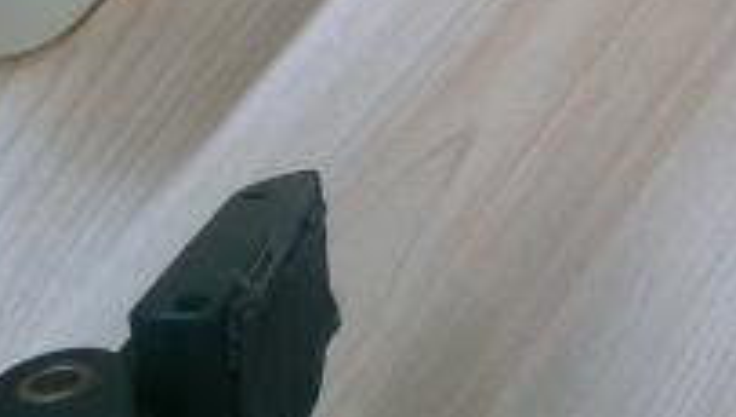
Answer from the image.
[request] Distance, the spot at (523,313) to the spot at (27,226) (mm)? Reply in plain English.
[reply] 114 mm
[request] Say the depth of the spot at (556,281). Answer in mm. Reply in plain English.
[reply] The spot at (556,281) sits about 180 mm away.
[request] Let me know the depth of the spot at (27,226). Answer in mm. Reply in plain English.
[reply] I'd estimate 191 mm.
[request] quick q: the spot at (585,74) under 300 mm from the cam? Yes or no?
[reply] yes
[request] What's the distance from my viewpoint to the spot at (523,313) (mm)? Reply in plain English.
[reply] The spot at (523,313) sits about 178 mm away.
